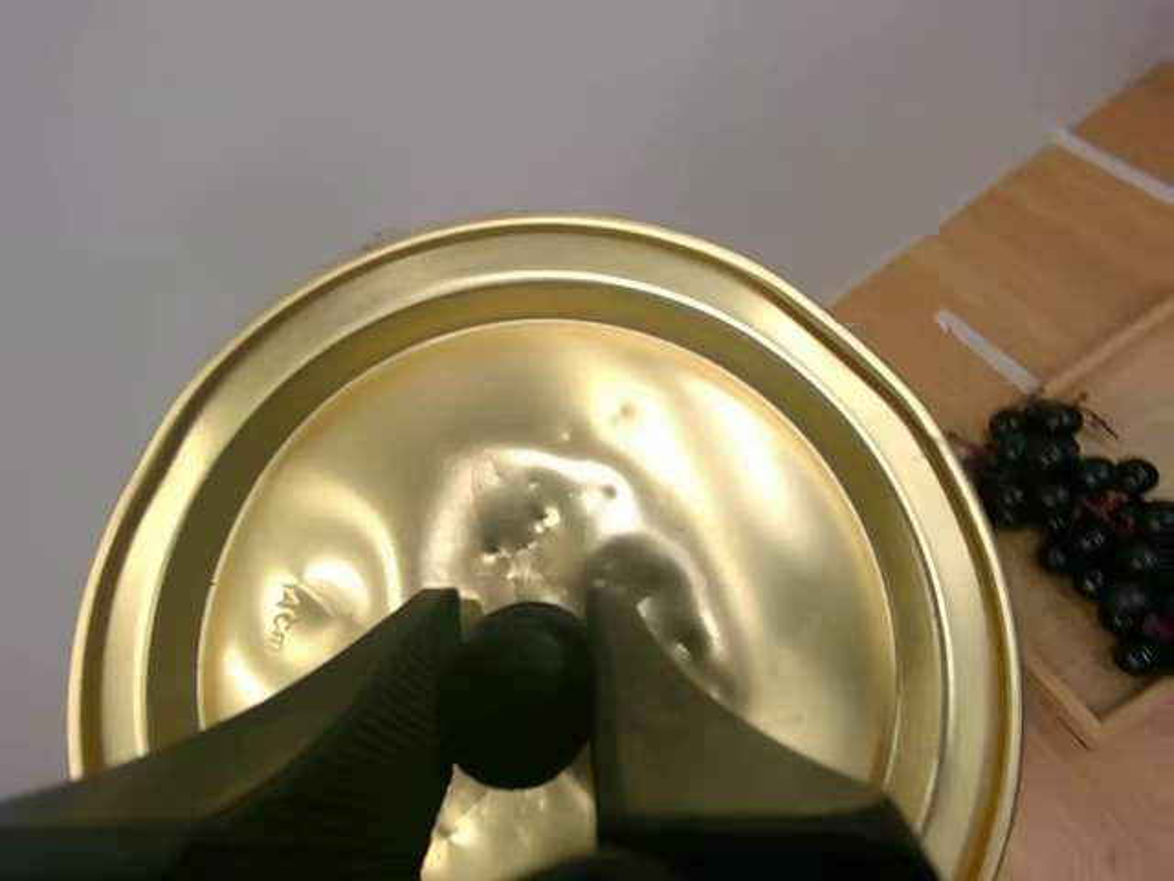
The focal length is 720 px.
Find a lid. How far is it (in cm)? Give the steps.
Pixel: (527, 408)
Edges: (137, 471), (998, 574)
Size in the image = √((998 - 137)² + (574 - 471)²) = 867 px
True size ≈ 16.3 cm
Depth = focal length × true size / size in the image = 720 × 16.3 / 867 = 13.5 cm
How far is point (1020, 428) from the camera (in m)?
0.397
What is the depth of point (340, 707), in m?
0.080
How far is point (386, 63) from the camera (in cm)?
25.6
